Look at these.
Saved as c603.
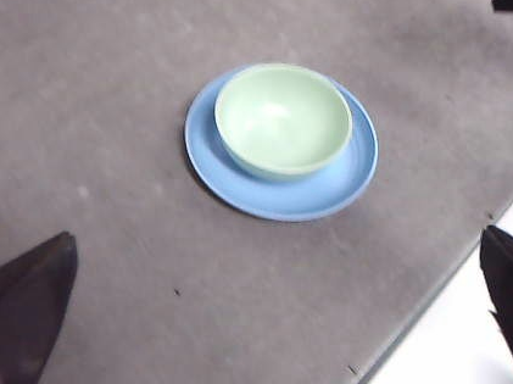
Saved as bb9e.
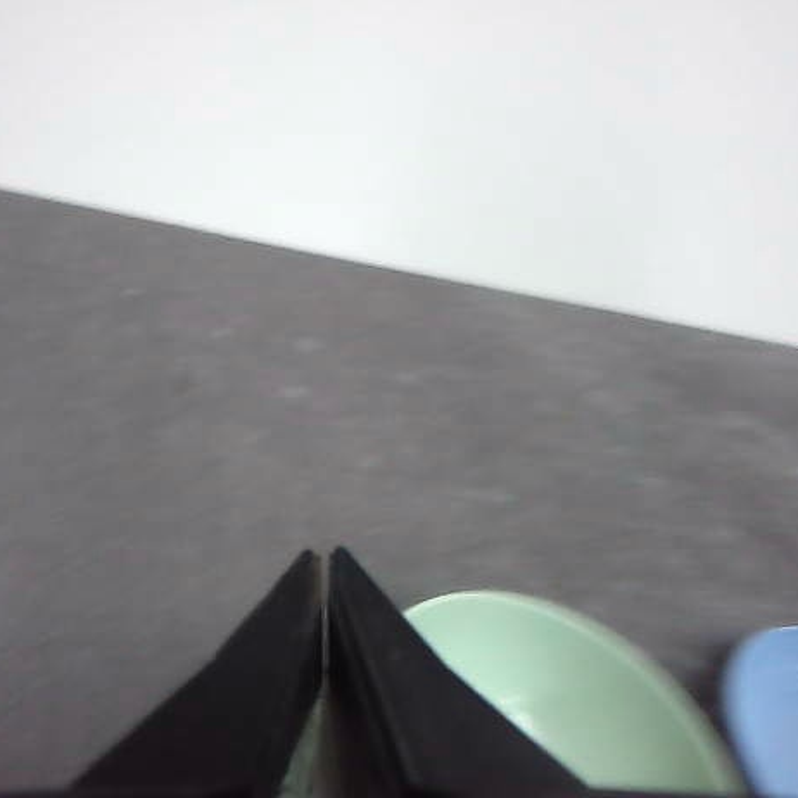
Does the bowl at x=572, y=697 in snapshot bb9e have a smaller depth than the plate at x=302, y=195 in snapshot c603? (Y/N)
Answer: Y
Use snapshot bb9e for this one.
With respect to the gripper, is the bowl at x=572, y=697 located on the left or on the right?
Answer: right
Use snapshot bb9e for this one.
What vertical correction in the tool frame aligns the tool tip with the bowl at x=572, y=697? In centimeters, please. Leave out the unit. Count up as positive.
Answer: -15.9
